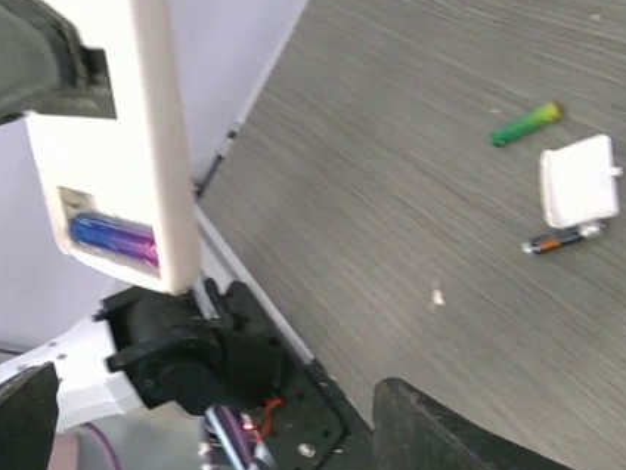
Q: how far are the fingertips from the small white plastic cover? Roughly is fine.
31 cm
is there a purple battery here
Return a boolean.
True
Give the pixel coordinates of a green battery.
(526, 123)
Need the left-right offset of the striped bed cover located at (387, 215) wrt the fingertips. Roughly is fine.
Not in the image
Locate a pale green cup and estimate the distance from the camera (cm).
Pale green cup not found
